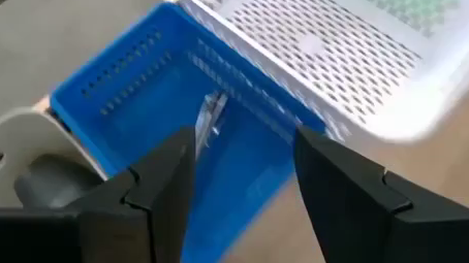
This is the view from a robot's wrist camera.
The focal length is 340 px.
[request] How far to the side of the end effector does the blue bin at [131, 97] lie? Tell me briefly.
[reply] It's 0.079 m to the left.
[request] What is the remaining forward travel for the fingers to reach the blue bin? Tell me briefly.
[reply] About 0.160 m along the axis.
